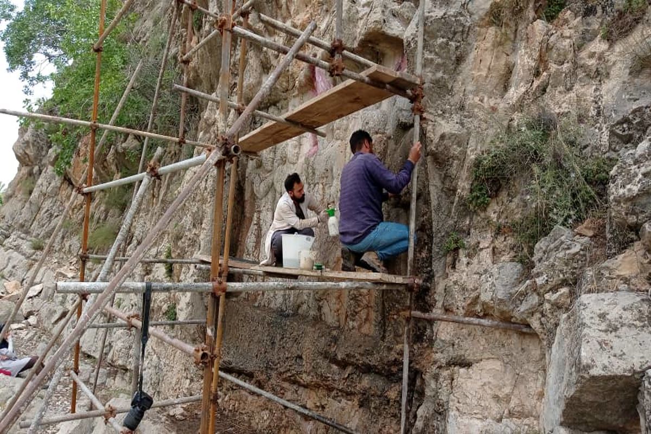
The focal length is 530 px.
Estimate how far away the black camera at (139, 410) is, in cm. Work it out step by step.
Edges: (146, 392), (128, 429)
Real span ≈ 26.8 cm
Span in the image = √((146 − 128)² + (429 − 392)²) = 41 px
Distance = focal length × real span ÷ span in the image = 530 × 26.8 ÷ 41 = 346.4 cm
